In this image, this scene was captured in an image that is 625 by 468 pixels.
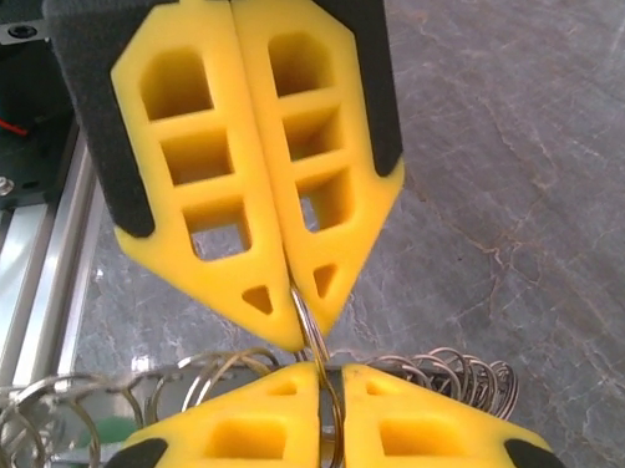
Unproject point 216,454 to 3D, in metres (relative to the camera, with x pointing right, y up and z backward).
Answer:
(-0.013, -0.031, -0.071)

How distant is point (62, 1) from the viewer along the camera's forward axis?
69 millimetres

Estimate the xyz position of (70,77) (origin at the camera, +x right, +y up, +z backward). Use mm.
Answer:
(-35, 23, -71)

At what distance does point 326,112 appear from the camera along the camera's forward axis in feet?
0.279

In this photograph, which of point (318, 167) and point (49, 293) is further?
point (49, 293)

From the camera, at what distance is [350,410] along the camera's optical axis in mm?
75

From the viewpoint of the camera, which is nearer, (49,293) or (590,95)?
(49,293)

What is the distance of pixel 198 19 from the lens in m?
0.074

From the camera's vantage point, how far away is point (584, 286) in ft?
0.881

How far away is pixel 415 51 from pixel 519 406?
1.001ft

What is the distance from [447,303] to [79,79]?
0.235 m

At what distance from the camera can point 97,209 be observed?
1.095ft

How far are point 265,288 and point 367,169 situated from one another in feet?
0.092

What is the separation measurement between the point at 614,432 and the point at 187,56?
0.248 m

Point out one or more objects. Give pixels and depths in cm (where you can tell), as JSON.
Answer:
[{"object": "aluminium rail", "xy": [6, 271], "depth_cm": 30.9}, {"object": "thin metal ring", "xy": [316, 340]}, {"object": "keyring", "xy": [467, 374]}]

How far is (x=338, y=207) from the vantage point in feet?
0.308

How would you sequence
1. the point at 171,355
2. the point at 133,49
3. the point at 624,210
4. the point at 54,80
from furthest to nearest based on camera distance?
the point at 54,80, the point at 624,210, the point at 171,355, the point at 133,49

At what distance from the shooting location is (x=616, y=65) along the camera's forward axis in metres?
0.385
